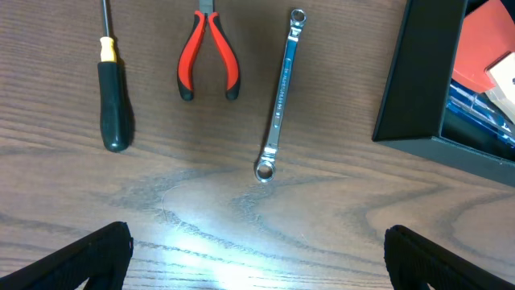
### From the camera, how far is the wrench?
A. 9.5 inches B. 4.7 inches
A

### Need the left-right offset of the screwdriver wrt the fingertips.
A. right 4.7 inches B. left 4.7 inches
B

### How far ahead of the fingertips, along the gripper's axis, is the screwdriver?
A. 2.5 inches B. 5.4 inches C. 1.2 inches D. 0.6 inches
B

